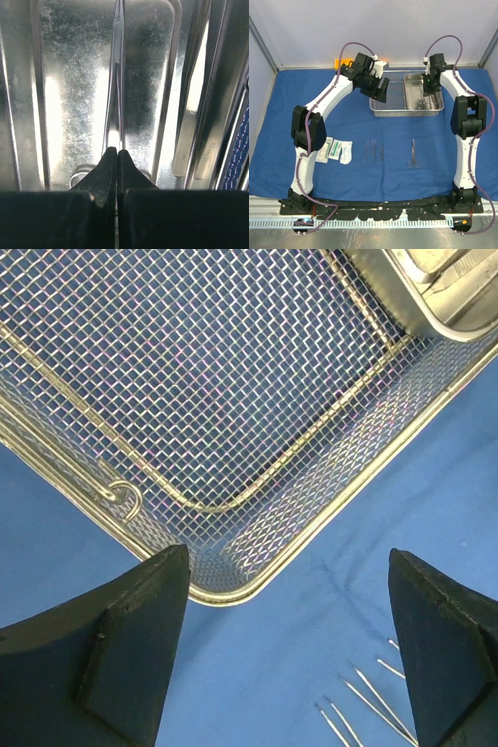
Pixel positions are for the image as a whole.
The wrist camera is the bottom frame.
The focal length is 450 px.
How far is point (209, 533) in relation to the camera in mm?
268

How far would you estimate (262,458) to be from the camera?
266mm

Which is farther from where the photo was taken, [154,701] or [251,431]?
[251,431]

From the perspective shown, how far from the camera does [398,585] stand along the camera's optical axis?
12.9 centimetres

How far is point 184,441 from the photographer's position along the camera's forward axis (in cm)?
25.6

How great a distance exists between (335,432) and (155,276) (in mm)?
130

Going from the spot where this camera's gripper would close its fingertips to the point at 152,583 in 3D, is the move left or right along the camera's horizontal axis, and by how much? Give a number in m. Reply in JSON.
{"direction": "left", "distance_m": 0.036}

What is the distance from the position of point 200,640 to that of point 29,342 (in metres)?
0.19

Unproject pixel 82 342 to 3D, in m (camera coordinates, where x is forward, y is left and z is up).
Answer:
(0.236, 0.084, 0.079)

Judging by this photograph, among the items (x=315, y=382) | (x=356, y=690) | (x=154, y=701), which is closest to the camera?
(x=154, y=701)

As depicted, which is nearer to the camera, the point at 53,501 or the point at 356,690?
the point at 53,501

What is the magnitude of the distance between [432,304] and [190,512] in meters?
0.19

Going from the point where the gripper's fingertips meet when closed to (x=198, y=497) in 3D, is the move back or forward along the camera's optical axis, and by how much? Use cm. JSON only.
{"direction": "forward", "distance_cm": 11.5}

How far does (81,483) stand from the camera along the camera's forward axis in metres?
0.19

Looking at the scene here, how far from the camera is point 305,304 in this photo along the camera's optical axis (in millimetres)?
254

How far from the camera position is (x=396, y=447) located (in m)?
0.21

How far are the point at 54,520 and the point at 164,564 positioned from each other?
155mm

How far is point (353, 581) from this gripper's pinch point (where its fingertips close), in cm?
16.1

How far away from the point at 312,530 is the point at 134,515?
3.18 inches

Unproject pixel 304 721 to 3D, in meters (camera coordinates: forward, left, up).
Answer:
(0.308, -0.039, -0.156)

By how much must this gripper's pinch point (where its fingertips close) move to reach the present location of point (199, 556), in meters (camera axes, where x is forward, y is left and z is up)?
(0.108, 0.040, -0.014)

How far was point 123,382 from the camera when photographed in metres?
0.24

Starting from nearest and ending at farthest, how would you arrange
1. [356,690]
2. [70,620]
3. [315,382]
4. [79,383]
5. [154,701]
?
1. [70,620]
2. [154,701]
3. [79,383]
4. [315,382]
5. [356,690]

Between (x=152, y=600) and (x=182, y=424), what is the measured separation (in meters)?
0.16

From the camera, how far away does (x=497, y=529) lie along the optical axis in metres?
0.31

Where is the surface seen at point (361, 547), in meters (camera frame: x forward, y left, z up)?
(0.291, -0.075, -0.033)
